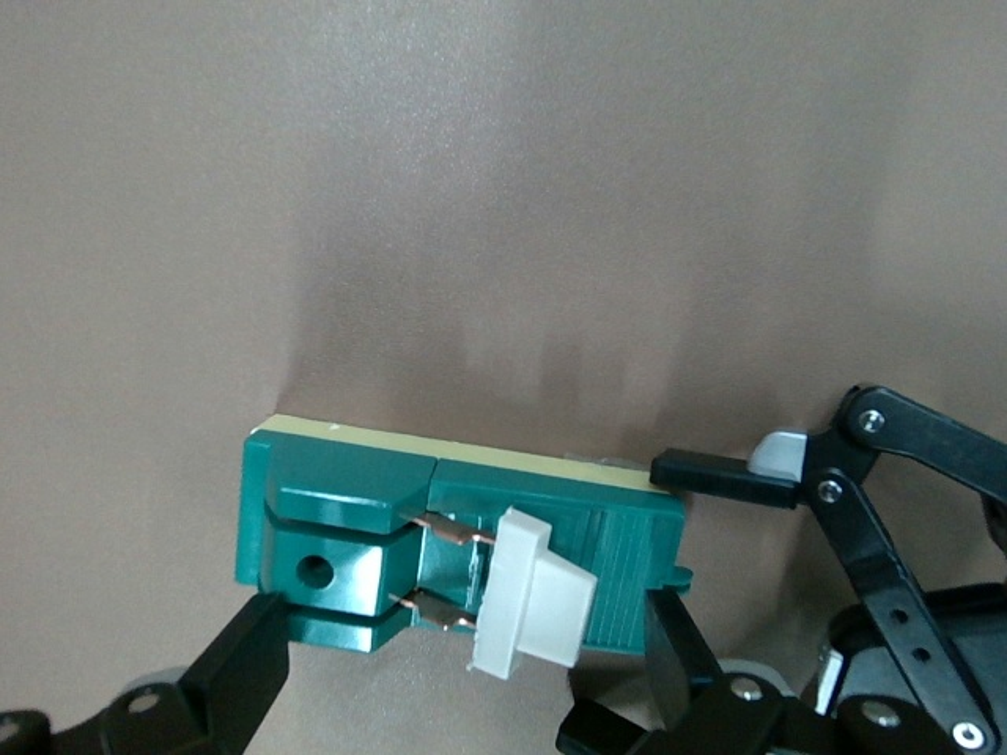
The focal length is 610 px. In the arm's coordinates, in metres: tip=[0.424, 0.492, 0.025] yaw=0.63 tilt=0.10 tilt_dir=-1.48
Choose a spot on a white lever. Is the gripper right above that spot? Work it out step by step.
White lever: pixel (526, 615)
Going straight down, the gripper lands at: (467, 601)
Offset right in the image ≈ 0.016 m
Offset up in the image ≈ 0.009 m, after correcting for the viewing angle (in raw pixels, the point is below the landing spot)
Image right, in the arm's axes = (cos(yaw), sin(yaw)) = (cos(0.63), sin(0.63)) = (0.808, 0.589)
Image up, in the arm's axes = (-sin(yaw), cos(yaw)) = (-0.589, 0.808)
Move = offset right · image right + offset up · image up = 0.016 · (0.808, 0.589) + 0.009 · (-0.589, 0.808) = (0.008, 0.017) m
Target = tip + move = (0.424, 0.492) + (0.008, 0.017) = (0.432, 0.509) m
Length of the move = √(0.008² + 0.017²) = 0.019 m
Lined up (within 0.02 m)? 0.019 < 0.02, so yes
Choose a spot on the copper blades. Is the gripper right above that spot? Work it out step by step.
Copper blades: pixel (447, 530)
Going straight down, the gripper lands at: (467, 601)
Offset right in the image ≈ -0.002 m
Offset up in the image ≈ 0.026 m
Image right, in the arm's axes = (cos(yaw), sin(yaw)) = (cos(0.63), sin(0.63)) = (0.808, 0.589)
Image up, in the arm's axes = (-sin(yaw), cos(yaw)) = (-0.589, 0.808)
Move = offset right · image right + offset up · image up = -0.002 · (0.808, 0.589) + 0.026 · (-0.589, 0.808) = (-0.017, 0.020) m
Target = tip + move = (0.424, 0.492) + (-0.017, 0.020) = (0.407, 0.512) m
Length of the move = √((-0.017)² + 0.020²) = 0.026 m
Lined up (within 0.02 m)? 0.026 ≥ 0.02, so no
